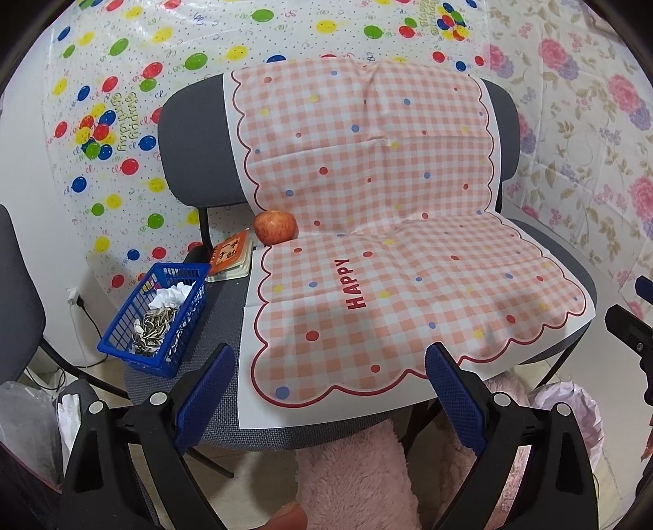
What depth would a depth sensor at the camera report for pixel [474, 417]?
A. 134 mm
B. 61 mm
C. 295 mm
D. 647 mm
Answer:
B
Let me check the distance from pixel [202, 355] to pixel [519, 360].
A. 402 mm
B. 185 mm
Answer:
A
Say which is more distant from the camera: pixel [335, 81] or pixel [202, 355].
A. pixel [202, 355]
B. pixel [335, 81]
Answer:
B
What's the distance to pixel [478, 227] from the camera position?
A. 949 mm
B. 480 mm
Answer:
B
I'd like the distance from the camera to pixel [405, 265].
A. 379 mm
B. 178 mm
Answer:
A
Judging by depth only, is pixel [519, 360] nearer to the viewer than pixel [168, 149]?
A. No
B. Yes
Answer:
B
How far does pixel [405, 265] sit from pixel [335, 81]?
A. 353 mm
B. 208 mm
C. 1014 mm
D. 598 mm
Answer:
A
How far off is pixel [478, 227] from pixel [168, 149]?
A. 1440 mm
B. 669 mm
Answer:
B
